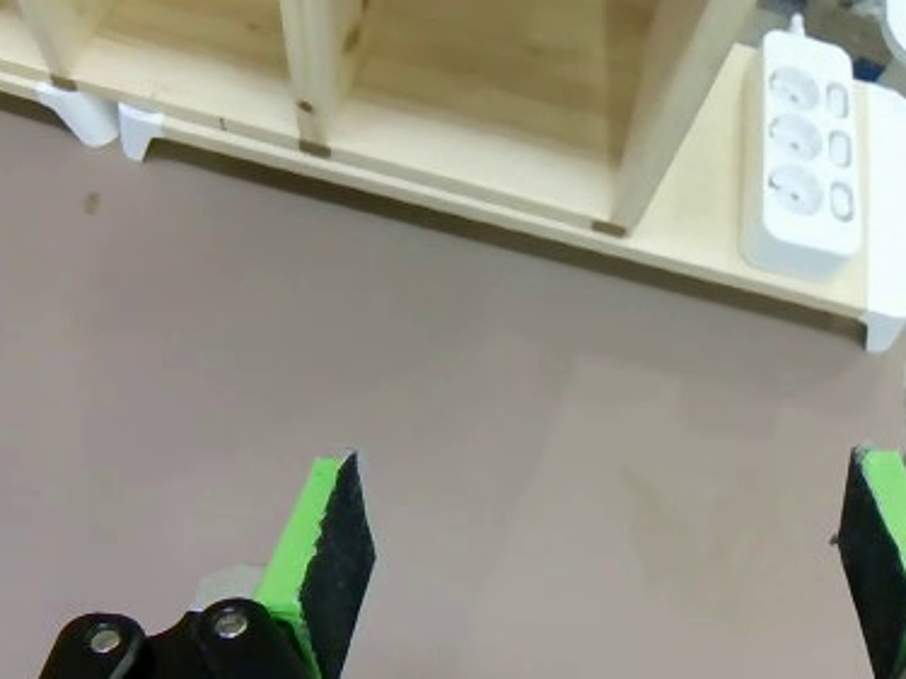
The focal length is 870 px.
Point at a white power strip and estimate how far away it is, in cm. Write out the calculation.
Position in the image: (800, 93)
Edges: (745, 148), (856, 148)
Size in pixels = 856 − 745 = 111 px
Real size ≈ 7.7 cm
Distance = focal length × real size / size in pixels = 870 × 7.7 / 111 = 60.4 cm
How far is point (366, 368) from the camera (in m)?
0.53
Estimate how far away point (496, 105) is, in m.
0.56
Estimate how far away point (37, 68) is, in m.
0.50
